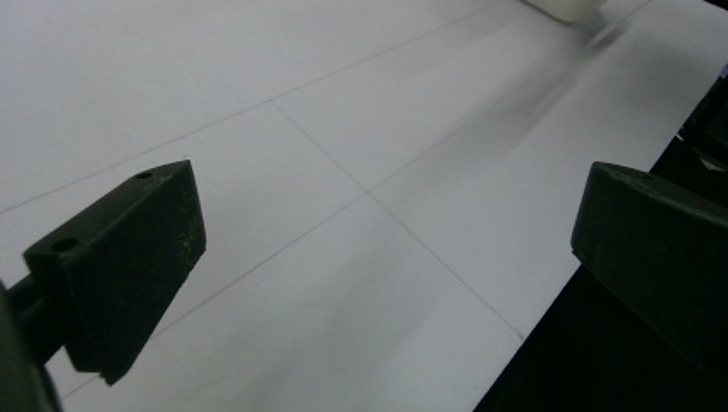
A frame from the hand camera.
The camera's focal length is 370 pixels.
Hey, which is nearer the camera, pixel <641, 306> or pixel <617, 385>? Tell me briefly. -> The nearer one is pixel <641, 306>.
Depth comparison between pixel <339, 335> and pixel <170, 33>: which is farther? Tell me briefly. -> Farther: pixel <170, 33>
Estimate the distance that separates pixel <105, 184> and pixel <617, 385>. I need it in meters. Tell me briefly. -> 0.263 m
What distance is pixel <333, 244> from the camera at in meters? Tell me briefly. -> The depth is 0.187 m.
Depth order question: does pixel <206, 57> come after pixel <105, 184> going away from the camera? Write 1 for yes and 0 for no. -> 1
I'd like to know the distance between pixel <339, 335> and pixel <206, 57>. I need it in meters. Tell me briefly. -> Best guess: 0.208 m.
How far is pixel <641, 306> to pixel <170, 33> in meters? Tell me briefly. -> 0.306 m or so.
